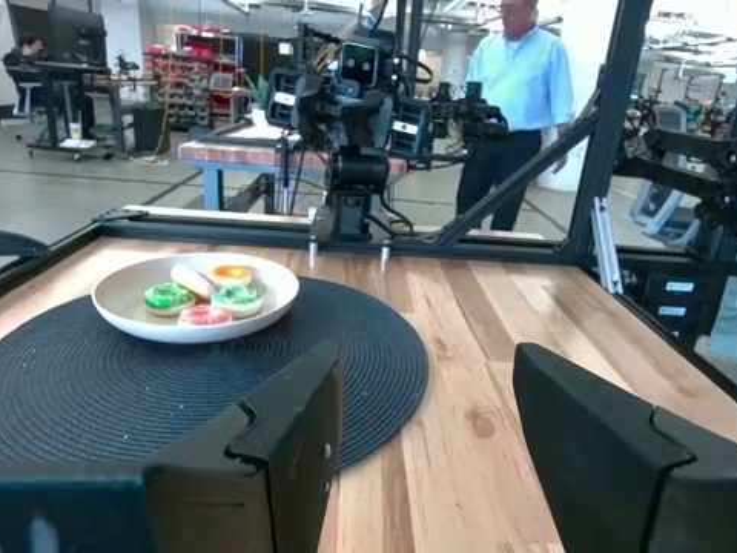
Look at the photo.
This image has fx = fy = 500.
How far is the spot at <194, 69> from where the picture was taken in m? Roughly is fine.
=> Approximately 4.57 m.
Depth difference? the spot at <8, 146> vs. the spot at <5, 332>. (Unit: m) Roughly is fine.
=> Around 4.78 m deeper.
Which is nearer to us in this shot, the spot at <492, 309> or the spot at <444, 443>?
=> Should be the spot at <444, 443>.
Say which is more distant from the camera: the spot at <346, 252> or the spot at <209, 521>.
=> The spot at <346, 252> sits farther back.
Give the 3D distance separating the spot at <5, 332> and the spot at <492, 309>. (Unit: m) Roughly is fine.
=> It comes to 0.50 m.
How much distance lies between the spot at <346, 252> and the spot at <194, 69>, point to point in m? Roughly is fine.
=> Estimated: 4.49 m.
